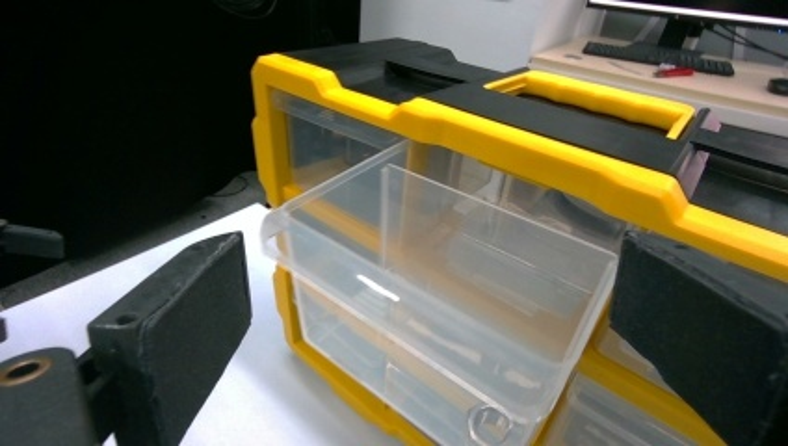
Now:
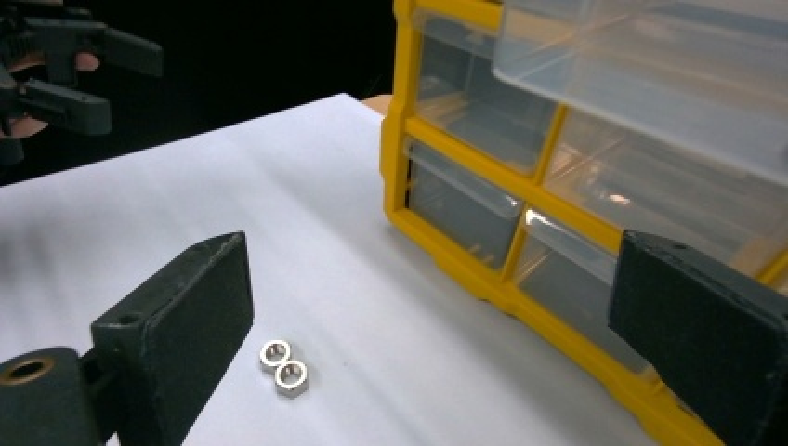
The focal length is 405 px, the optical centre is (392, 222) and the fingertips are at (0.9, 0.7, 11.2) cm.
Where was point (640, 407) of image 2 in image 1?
out of view
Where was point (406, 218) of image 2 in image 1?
[303, 350]
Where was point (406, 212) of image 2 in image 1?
[302, 345]
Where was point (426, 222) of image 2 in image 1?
[319, 354]
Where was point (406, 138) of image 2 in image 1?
[293, 290]
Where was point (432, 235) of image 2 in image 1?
[325, 366]
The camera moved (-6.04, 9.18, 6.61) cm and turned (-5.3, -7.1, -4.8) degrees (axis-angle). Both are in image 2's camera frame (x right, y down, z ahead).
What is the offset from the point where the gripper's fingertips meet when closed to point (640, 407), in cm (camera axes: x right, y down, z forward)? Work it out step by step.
In image 1: out of view, so can't triangulate
Estimated depth ≈ 25.7 cm
Right of the camera ≈ 15.9 cm
Down from the camera ≈ 11.9 cm
Offset = (right, down, depth) − fingertips = (15.9, 11.9, 25.7) − (0.9, 0.7, 11.2) = (15.0, 11.2, 14.5) cm
Between the fingers? no
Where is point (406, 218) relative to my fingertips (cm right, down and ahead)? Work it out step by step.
In image 1: (303, 350)
Lens distortion: small
Without the rotation = (303, 350) rotated by (5.3, 7.1, 4.8) degrees = (348, 302)
Shift in y = 302 − 218 = 84 px
Pixels from centre = 302 − 222 = 80 px
Depth = (focal length × move down − pixels from centre × move ahead) / shift = (405 × 9.18 − 80 × 6.61) / 84 = (3717.9 − 528.8) / 84 = 3189.1 / 84 = 38.0 cm
Right of the camera = (x − centre x) × depth / focal length = (406 − 392) × 38.0 / 405 = 1.3 cm
Down from the camera = (y − centre y) × depth / focal length = (218 − 222) × 38.0 / 405 = -0.4 cm
Offset = (right, down, depth) − fingertips = (1.3, -0.4, 38.0) − (0.9, 0.7, 11.2) = (0.4, -1.1, 26.8) cm
Between the fingers? no
